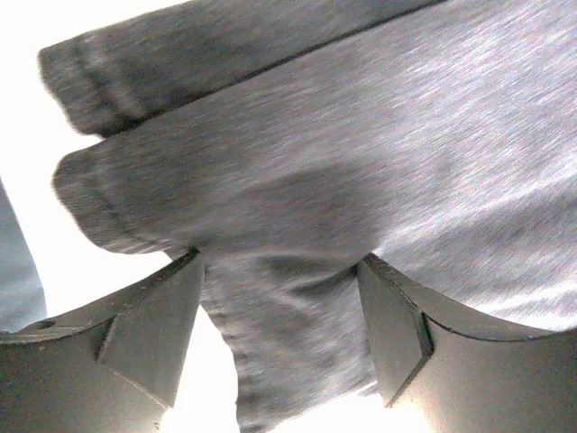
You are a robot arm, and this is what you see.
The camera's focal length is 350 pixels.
### If I'm looking through this camera, how far away is point (162, 246)?
A. 5.3 inches
B. 3.4 inches
C. 12.8 inches
D. 8.2 inches
A.

### Would you say point (378, 118) or point (323, 299) is farther from the camera?
A. point (323, 299)
B. point (378, 118)
A.

### Which one is closer up, point (224, 73) or point (349, 365)?
A. point (349, 365)
B. point (224, 73)
B.

### So how far away from us is point (87, 44) in this picture?
A. 2.7 inches
B. 4.0 inches
B.

